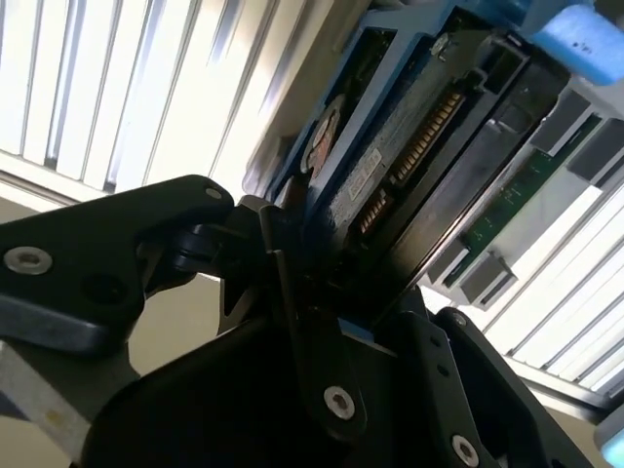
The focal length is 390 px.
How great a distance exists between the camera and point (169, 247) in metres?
0.098

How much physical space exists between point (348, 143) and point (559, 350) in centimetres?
32.5

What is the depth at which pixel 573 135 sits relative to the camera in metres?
0.218

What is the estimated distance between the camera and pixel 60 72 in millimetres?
234

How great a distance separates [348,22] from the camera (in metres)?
0.212

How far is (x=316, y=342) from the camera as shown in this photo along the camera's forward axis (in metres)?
0.077

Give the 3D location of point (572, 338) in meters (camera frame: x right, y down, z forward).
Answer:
(0.230, 0.093, 0.334)

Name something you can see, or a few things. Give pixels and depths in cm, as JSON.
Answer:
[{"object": "disk", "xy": [390, 166], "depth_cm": 10.5}]

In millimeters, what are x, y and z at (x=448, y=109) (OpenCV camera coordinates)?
(34, -30, 95)

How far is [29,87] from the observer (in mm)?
239

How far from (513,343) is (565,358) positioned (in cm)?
5.6

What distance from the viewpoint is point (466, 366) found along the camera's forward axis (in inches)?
4.16

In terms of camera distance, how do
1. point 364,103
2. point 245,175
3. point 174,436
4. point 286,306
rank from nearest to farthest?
1. point 174,436
2. point 286,306
3. point 364,103
4. point 245,175

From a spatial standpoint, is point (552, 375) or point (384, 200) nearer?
point (384, 200)

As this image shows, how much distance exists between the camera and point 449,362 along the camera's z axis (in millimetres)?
92

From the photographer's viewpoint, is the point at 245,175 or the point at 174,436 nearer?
the point at 174,436

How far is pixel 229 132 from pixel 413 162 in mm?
175

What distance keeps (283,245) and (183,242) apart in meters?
0.026
